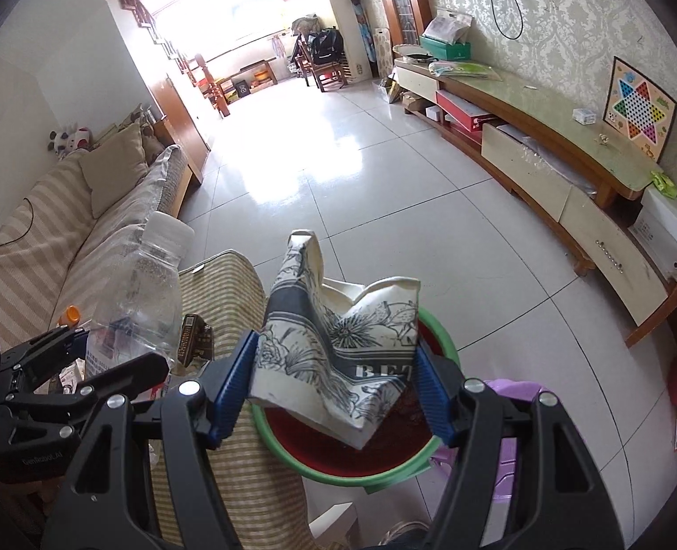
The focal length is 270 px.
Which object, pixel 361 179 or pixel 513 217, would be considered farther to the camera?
pixel 361 179

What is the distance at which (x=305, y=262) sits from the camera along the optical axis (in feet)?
0.377

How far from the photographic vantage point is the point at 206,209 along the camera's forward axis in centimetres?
147.4

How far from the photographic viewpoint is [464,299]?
76.2 centimetres

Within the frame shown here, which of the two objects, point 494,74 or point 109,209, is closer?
point 494,74

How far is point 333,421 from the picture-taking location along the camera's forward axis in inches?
3.10

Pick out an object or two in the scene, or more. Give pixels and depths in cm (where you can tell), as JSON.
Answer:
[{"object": "striped sofa", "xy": [69, 225]}, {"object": "bottle", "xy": [135, 305], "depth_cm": 11.7}, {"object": "long low TV cabinet", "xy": [533, 133], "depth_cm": 64.1}, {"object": "purple stool", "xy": [515, 396]}, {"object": "crushed paper cup", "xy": [338, 340], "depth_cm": 10.5}]

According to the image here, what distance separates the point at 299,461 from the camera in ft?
0.803

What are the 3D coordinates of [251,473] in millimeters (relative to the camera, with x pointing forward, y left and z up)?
(230, 94, -221)

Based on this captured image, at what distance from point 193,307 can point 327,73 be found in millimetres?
2960

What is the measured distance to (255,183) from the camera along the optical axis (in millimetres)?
1487

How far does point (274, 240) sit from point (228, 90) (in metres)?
3.808

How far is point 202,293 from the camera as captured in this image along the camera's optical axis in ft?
1.332

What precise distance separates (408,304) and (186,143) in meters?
2.193

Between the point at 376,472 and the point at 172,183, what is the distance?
5.062 feet

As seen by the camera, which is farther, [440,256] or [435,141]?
[435,141]

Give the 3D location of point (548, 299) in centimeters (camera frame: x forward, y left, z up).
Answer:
(66.8, -66.4, -8.4)

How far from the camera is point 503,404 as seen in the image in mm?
65
